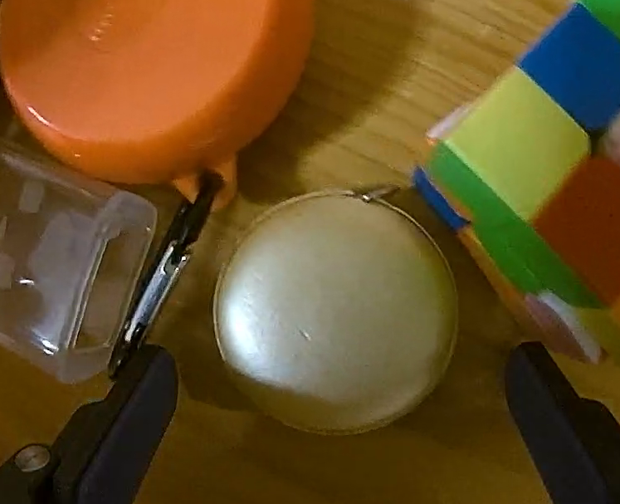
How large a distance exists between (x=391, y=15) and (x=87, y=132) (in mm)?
78

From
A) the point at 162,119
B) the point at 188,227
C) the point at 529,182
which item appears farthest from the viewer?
the point at 188,227

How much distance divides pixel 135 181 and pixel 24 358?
2.37 inches

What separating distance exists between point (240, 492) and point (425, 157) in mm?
91

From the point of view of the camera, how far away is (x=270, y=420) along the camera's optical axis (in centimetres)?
11.4

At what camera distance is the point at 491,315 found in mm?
111

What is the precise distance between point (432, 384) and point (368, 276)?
0.089 ft

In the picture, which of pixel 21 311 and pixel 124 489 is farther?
pixel 21 311

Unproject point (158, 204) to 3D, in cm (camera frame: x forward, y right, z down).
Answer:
(12.0, -3.7, -1.1)

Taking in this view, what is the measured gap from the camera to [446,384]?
11.1 cm

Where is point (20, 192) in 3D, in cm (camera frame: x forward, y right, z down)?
(12.4, -8.0, -1.5)

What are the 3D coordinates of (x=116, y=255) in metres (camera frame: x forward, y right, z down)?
(0.120, -0.048, 0.001)

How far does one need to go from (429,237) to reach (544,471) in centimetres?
5.4

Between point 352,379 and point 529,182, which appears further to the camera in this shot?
point 352,379

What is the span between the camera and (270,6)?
9.2 cm

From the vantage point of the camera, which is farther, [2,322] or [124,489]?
[2,322]

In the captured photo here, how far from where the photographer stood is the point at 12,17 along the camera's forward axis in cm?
9.4

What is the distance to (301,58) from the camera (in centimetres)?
10.4

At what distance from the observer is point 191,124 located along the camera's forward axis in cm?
9.4

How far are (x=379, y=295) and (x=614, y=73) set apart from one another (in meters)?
0.061

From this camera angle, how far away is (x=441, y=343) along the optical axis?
0.103m

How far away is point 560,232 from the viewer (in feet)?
0.223

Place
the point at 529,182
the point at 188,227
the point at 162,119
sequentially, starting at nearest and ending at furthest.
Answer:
1. the point at 529,182
2. the point at 162,119
3. the point at 188,227
